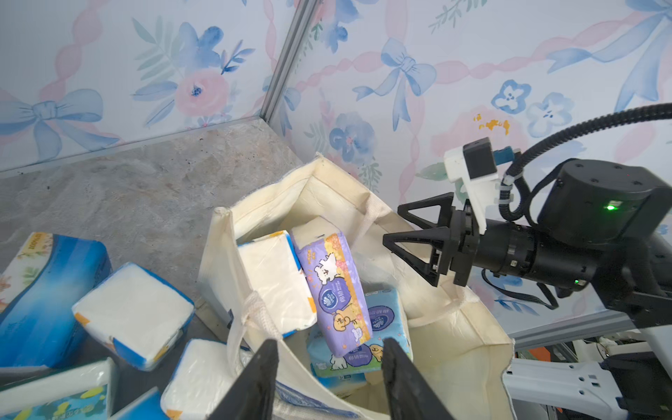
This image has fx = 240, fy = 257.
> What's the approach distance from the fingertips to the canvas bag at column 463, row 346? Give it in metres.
Close to 0.146 m.
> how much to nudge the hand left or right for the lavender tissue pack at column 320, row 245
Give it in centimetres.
Close to 1.1 cm left.
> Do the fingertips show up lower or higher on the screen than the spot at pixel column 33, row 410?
In the picture, the fingertips appear higher than the spot at pixel column 33, row 410.
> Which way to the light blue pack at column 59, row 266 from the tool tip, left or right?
Going by the photo, left.
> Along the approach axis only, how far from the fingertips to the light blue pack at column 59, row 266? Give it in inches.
Approx. 6.0 in.
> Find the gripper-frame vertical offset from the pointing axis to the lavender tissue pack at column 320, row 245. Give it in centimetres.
Go 5.0 cm down.
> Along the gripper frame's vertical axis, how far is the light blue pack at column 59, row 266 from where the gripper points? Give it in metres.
You'd move 0.083 m down.
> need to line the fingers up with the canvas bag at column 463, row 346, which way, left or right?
That's right.
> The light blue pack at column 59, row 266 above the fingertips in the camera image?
Yes.
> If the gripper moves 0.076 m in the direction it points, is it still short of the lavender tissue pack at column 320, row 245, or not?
Yes
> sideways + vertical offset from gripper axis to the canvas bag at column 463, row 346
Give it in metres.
Move the gripper 0.180 m right and 0.207 m down.
